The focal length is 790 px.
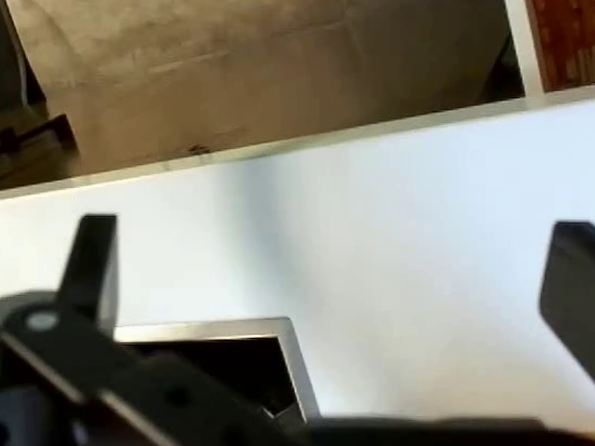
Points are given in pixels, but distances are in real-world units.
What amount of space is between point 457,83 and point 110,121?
0.741m

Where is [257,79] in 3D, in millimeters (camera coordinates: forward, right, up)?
(1560, -80, 285)

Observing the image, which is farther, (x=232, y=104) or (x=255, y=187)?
(x=232, y=104)

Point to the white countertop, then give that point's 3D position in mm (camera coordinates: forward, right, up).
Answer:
(402,202), at (641, 80, 17)

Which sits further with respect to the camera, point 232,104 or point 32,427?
point 232,104

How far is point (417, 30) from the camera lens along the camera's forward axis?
1427mm

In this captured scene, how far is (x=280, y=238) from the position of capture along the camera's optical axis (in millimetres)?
692

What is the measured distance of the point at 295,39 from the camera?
1.503m

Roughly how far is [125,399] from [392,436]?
0.032 m

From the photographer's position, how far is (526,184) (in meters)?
0.604

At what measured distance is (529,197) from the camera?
607 millimetres

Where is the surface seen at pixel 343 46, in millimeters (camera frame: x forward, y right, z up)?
(1480, 84, 328)

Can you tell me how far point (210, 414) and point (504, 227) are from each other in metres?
0.558

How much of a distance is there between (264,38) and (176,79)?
21.7 cm

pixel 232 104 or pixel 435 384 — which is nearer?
pixel 435 384

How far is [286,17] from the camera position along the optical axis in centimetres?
149.3

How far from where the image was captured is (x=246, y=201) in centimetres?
68.7

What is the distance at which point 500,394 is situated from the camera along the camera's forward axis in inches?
26.94
